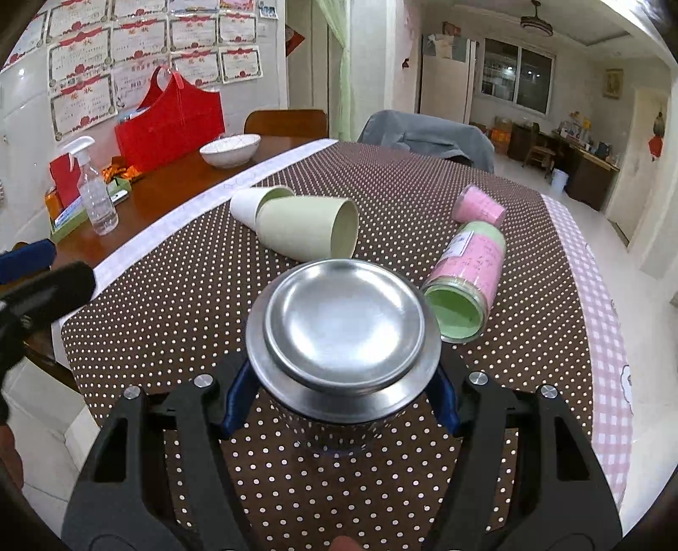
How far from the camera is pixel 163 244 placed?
337mm

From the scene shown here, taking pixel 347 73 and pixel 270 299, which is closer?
pixel 270 299

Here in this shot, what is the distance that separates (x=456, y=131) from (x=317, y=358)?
0.96 m

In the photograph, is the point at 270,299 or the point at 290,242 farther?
the point at 290,242

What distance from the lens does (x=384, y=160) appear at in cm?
59.8

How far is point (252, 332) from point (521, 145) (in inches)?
185.75

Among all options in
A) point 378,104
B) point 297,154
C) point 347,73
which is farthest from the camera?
point 378,104

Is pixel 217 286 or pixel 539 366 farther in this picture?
pixel 217 286

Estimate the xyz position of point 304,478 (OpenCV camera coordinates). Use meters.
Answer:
(-0.025, 0.148, 0.134)

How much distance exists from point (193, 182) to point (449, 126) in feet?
2.75

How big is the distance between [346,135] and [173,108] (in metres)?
1.83

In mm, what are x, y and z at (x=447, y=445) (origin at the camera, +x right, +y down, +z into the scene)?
(81, 137, 149)

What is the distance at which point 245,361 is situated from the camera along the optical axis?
85mm

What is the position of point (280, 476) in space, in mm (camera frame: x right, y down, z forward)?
(-41, 148, 133)

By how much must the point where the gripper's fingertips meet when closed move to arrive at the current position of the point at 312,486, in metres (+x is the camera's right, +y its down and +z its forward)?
(-0.020, 0.116, 0.000)

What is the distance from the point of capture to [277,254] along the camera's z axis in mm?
320

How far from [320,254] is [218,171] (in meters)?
0.48

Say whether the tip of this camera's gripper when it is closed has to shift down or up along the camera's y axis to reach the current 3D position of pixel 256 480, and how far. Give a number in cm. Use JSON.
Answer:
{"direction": "down", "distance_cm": 11.5}

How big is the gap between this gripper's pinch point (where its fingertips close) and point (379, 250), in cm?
20.9

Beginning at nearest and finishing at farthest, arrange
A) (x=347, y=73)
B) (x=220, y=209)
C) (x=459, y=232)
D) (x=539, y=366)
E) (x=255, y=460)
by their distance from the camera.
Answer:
(x=255, y=460) → (x=539, y=366) → (x=459, y=232) → (x=220, y=209) → (x=347, y=73)

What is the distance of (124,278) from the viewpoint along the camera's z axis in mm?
279

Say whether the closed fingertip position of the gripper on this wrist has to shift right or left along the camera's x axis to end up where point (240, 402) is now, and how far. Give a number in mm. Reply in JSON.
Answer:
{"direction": "left", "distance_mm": 34}

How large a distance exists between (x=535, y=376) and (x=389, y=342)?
22.0cm

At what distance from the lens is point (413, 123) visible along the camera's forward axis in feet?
2.75

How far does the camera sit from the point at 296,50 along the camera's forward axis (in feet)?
5.79

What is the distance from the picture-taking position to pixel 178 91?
0.62 metres

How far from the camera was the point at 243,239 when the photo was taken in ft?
1.13
